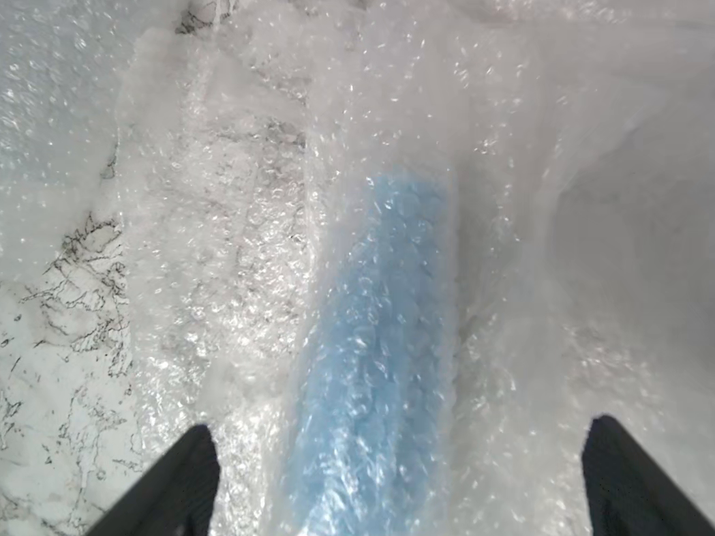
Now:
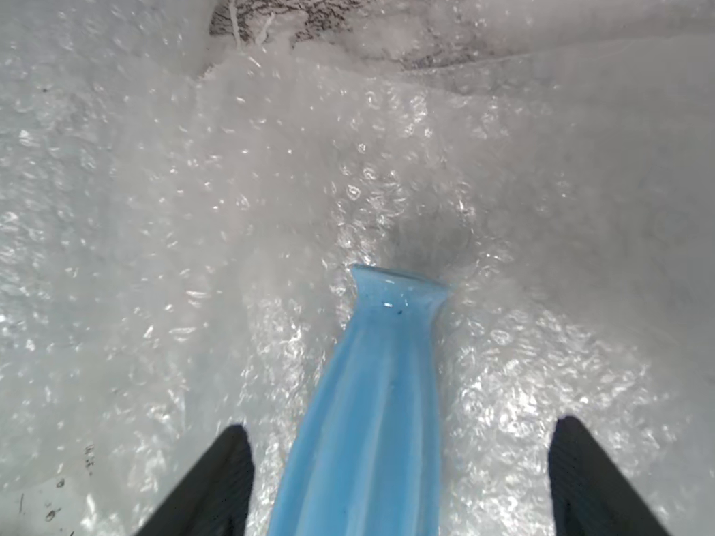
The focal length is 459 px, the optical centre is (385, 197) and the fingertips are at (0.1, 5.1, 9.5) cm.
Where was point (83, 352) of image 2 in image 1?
[51, 188]
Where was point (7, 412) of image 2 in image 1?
out of view
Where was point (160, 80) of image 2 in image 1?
out of view
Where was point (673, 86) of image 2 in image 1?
[527, 57]
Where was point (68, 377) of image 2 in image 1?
[36, 204]
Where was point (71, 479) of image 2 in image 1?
[27, 315]
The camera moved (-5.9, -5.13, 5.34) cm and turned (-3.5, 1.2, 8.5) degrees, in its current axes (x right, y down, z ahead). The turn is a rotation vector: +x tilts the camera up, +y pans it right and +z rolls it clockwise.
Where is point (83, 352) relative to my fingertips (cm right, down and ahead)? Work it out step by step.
Same point in image 1: (51, 188)
Lens distortion: small, but non-square pixels can throw off triangulation
Depth ≈ 17.0 cm
Right of the camera ≈ -11.2 cm
Down from the camera ≈ 5.4 cm
Offset = (right, down, depth) - fingertips = (-11.2, 5.4, 17.0) - (0.1, 5.1, 9.5) = (-11.3, 0.3, 7.5) cm
Between the fingers? no
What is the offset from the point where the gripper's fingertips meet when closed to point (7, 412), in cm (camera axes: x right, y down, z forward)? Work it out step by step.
Same point in image 1: out of view, so can't triangulate
Depth ≈ 16.3 cm
Right of the camera ≈ -13.4 cm
Down from the camera ≈ 7.1 cm
Offset = (right, down, depth) - fingertips = (-13.4, 7.1, 16.3) - (0.1, 5.1, 9.5) = (-13.5, 2.0, 6.8) cm
Between the fingers? no
